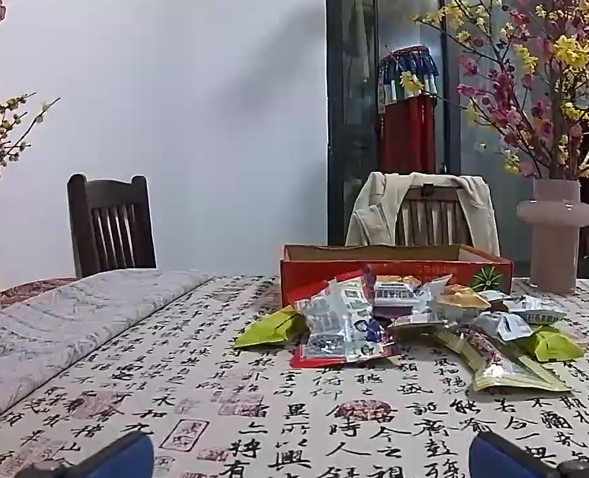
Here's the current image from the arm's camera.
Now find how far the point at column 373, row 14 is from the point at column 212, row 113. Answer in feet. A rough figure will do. 3
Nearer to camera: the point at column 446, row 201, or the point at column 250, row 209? point at column 446, row 201
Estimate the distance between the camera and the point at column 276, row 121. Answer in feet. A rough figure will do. 7
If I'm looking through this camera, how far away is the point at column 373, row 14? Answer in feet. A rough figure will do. 7
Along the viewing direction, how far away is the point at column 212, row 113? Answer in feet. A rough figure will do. 7
